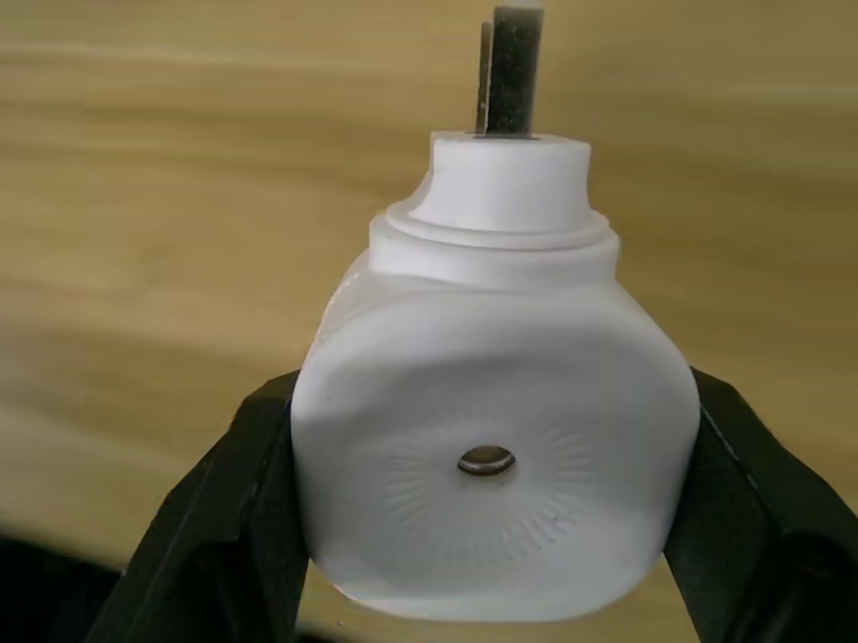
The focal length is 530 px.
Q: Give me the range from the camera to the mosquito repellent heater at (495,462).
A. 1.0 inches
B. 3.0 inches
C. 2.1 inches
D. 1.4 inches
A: B
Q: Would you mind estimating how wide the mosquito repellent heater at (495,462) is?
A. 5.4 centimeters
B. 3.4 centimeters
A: A
